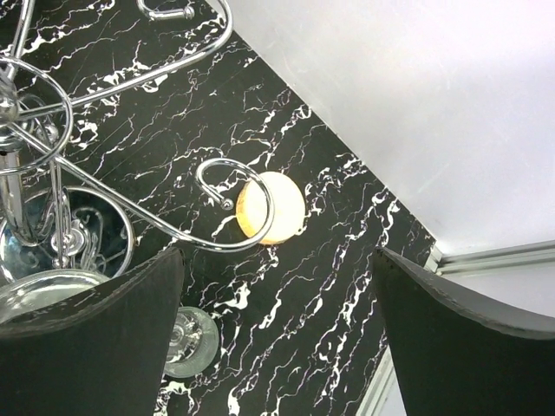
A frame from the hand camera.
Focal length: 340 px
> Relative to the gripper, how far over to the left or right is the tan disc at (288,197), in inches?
Right: 0.6 in
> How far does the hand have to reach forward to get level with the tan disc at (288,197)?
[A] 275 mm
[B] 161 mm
A
